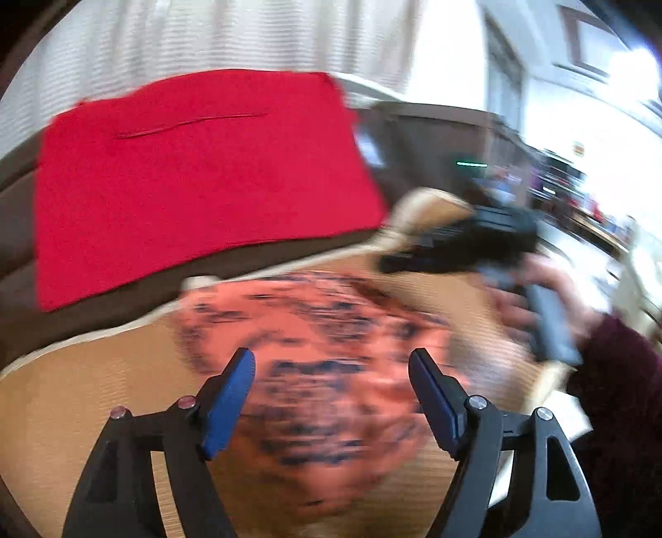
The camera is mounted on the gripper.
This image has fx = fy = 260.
The red cloth at (199, 174) is at a depth of 469 mm.
Along the camera's viewing axis, the surface at (442, 205) is 714 mm out.
The surface at (115, 351) sits 304 mm from the camera.
The distance between the camera and the surface at (135, 140) comes out to 373 mm.
The Euclidean distance from the surface at (188, 151) to the red cloth at (199, 174) measures 65 mm.
The camera depth at the surface at (443, 402) is 79 mm.
The distance from the surface at (503, 238) to the surface at (442, 205) is 582 mm.
